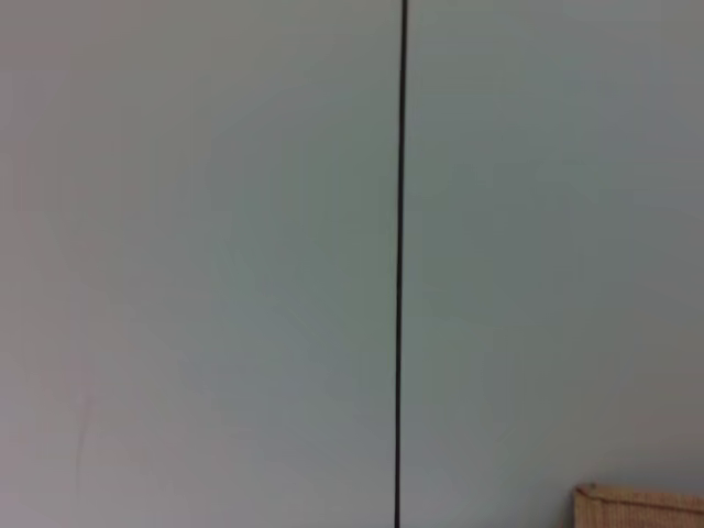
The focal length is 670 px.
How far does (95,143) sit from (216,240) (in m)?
0.076

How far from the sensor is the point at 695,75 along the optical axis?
0.316m

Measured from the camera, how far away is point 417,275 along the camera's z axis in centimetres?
33.6

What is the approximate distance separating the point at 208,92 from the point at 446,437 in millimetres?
208

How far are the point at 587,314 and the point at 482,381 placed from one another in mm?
61

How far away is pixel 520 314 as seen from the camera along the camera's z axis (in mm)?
335

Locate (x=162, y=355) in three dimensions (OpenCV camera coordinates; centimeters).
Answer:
(-9.5, 4.6, 34.8)

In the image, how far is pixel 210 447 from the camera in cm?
35.1

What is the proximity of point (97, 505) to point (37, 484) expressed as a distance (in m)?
0.033

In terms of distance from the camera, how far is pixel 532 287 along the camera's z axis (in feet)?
1.090

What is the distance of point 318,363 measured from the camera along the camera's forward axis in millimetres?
348

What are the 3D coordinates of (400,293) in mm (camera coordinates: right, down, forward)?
(28, 13, 335)

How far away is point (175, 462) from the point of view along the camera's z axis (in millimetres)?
353

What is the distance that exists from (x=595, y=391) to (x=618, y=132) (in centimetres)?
12.5

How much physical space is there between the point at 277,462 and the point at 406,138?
179 mm

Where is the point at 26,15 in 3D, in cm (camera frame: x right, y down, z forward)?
(-15.4, -12.2, 32.7)

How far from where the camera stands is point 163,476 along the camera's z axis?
0.353 m

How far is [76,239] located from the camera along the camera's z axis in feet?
1.120
